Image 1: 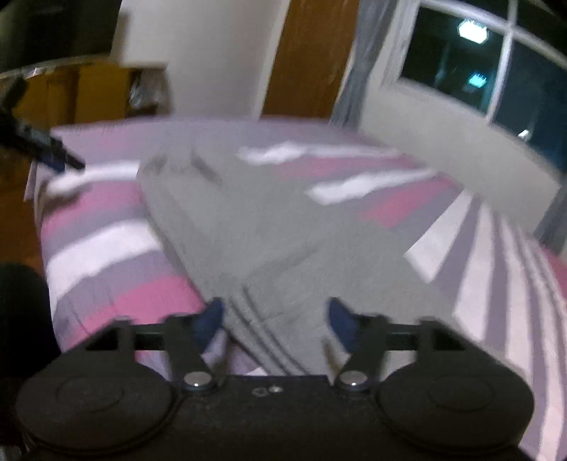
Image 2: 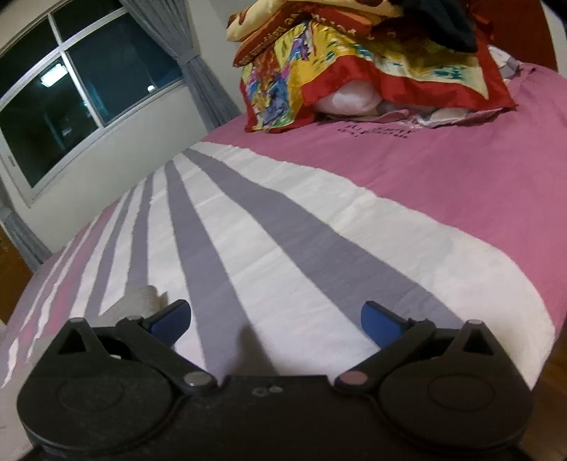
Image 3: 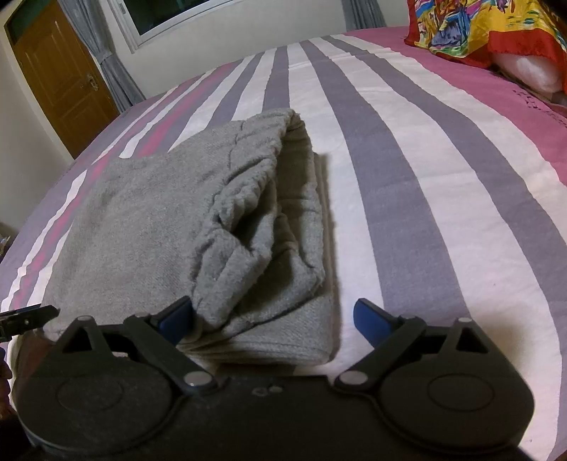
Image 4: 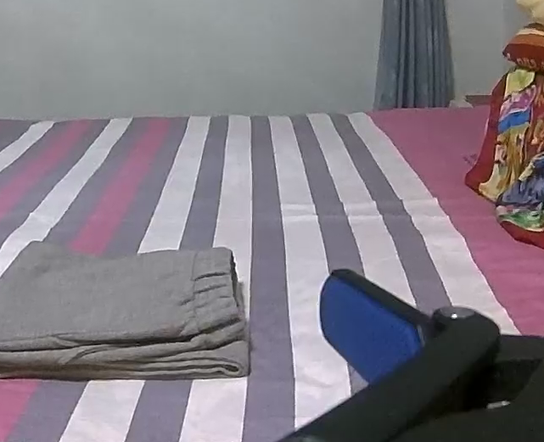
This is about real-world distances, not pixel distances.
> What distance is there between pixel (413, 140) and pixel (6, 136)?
~99.4 centimeters
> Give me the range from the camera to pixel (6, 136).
~147.4 centimeters
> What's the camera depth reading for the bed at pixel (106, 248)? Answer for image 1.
~22.3 centimeters
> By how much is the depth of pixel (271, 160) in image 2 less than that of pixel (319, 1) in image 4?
182.9 centimeters
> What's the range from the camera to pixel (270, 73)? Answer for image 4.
~237.1 centimeters
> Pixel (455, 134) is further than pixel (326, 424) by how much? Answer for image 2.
~24.2 centimeters
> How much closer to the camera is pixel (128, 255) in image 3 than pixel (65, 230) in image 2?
145.6 centimeters
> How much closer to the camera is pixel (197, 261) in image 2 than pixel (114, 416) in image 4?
27.5 centimeters
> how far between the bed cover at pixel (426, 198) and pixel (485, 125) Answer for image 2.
~21.8 centimeters
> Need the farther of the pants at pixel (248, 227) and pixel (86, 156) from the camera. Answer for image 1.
pixel (86, 156)
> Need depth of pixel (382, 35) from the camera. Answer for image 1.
~149.6 centimeters
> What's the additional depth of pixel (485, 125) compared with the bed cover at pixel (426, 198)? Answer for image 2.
~5.2 centimeters
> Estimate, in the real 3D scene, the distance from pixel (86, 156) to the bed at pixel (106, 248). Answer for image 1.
~30.3 centimeters
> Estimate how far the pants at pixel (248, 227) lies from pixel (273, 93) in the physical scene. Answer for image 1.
~265.2 centimeters
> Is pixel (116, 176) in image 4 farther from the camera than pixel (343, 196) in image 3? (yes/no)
yes
